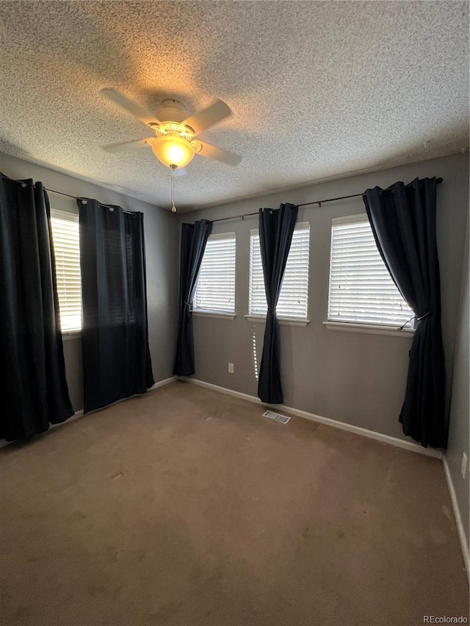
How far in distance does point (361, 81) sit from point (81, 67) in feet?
4.67

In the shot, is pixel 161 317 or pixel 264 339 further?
pixel 161 317

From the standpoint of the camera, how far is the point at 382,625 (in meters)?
1.06

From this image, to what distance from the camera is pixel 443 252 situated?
6.64 ft

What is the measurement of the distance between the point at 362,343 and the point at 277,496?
1513 millimetres

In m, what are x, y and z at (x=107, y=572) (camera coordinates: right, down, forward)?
(-0.64, 1.29, 1.25)

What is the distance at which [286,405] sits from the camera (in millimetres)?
2889

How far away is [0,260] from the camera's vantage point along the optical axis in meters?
2.06

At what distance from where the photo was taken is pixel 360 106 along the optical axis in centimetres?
148

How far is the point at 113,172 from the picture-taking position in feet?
8.02

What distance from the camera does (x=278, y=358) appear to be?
9.38 feet

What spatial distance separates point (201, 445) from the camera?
2.26 metres

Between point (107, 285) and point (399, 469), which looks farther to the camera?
point (107, 285)

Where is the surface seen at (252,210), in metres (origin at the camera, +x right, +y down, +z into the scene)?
(0.22, -1.24, 3.00)

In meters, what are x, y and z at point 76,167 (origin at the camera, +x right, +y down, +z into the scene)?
(-1.51, -1.39, 2.39)

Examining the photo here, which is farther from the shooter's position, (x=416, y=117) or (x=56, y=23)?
(x=416, y=117)

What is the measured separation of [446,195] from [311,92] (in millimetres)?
1431

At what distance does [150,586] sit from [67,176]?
3.27m

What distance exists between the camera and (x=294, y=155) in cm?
206

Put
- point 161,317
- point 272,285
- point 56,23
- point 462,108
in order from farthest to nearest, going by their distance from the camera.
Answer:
point 161,317, point 272,285, point 462,108, point 56,23

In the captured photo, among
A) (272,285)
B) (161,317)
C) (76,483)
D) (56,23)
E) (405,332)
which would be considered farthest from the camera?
(161,317)

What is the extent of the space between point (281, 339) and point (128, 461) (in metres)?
1.87

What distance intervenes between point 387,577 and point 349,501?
0.44 metres
